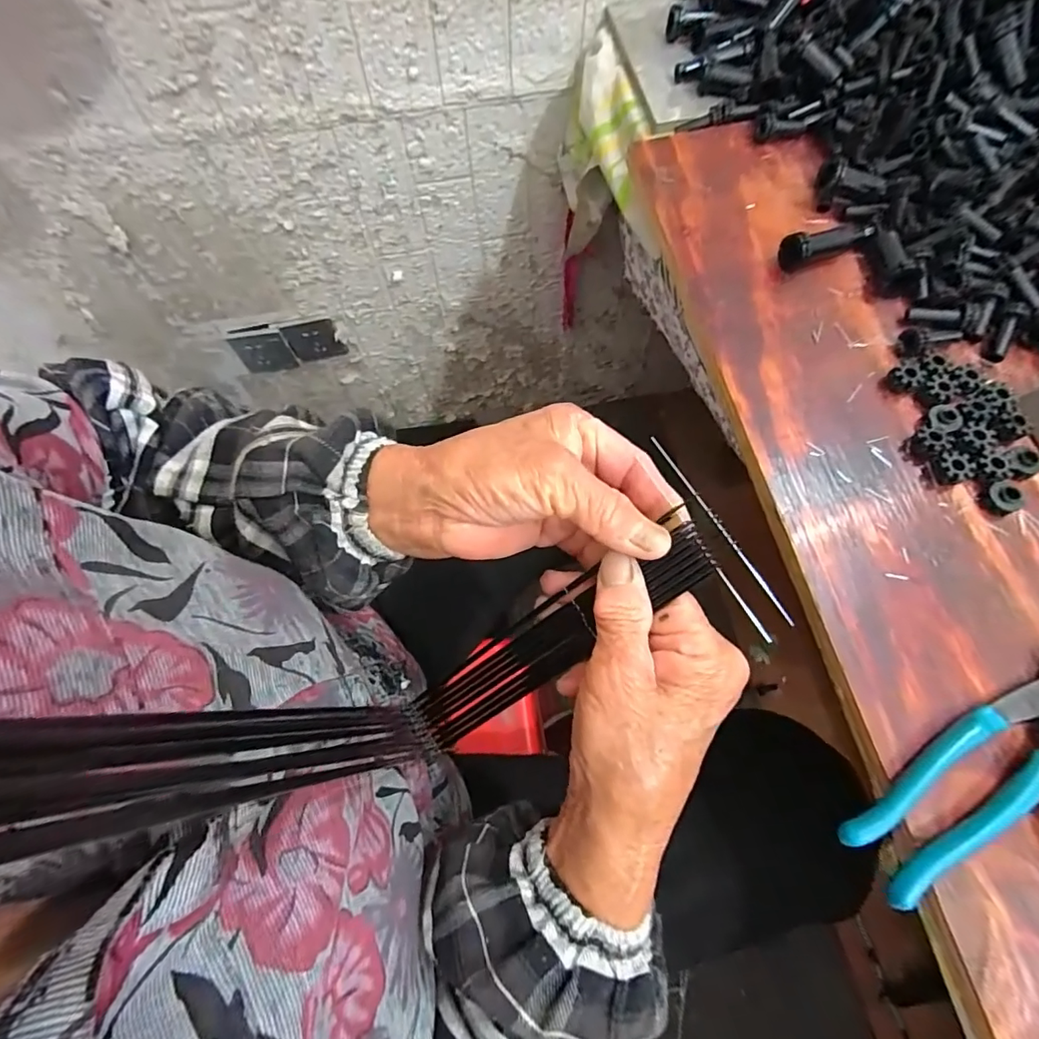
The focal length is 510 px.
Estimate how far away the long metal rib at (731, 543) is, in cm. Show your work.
Endpoints: (650, 441), (794, 626)
Real span ~ 9.9 cm
Apparent span = sqrt((794 - 650)**2 + (626 - 441)**2) = 234 px
Depth = focal length * real span / apparent span = 510 * 9.9 / 234 = 21.6 cm
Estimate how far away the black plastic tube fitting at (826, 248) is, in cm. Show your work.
Endpoints: (777, 261), (873, 225)
Real span ~ 7.2 cm
Apparent span = sqrt((873 - 777)**2 + (261 - 225)**2) = 103 px
Depth = focal length * real span / apparent span = 510 * 7.2 / 103 = 35.7 cm
